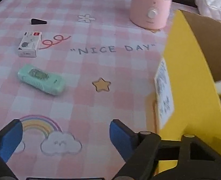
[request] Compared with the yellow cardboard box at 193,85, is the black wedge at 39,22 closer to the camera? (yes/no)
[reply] no
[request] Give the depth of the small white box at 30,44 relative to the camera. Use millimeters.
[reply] 297
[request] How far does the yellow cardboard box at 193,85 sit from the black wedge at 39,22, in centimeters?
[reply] 31.9
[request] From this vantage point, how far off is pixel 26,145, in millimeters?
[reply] 204
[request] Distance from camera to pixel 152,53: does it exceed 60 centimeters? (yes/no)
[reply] no
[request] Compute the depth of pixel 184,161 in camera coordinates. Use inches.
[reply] 2.8
